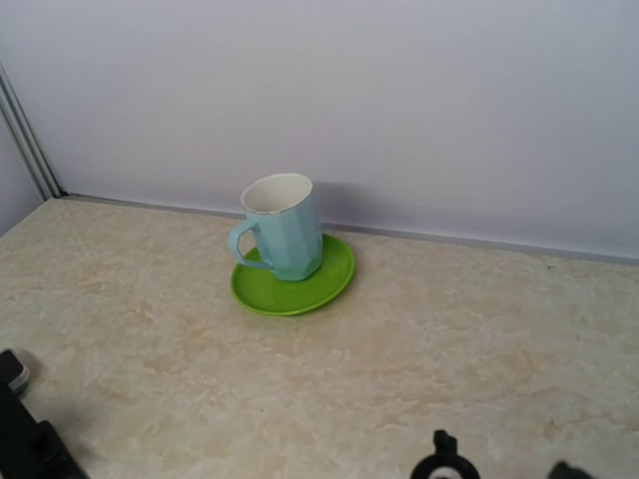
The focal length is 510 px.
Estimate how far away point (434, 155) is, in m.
0.592
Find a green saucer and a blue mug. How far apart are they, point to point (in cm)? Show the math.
Green saucer: pixel (319, 284), depth ~ 59.1 cm
Blue mug: pixel (285, 240), depth ~ 55.5 cm
Offset across the image ~ 6.4 cm
Depth offset = 59.1 - 55.5 = 3.6 cm
Total distance = sqrt(offset across the image**2 + depth offset**2) = sqrt(6.4**2 + 3.6**2) = 7.3 cm
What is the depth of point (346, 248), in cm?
62.0
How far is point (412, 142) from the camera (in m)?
0.595
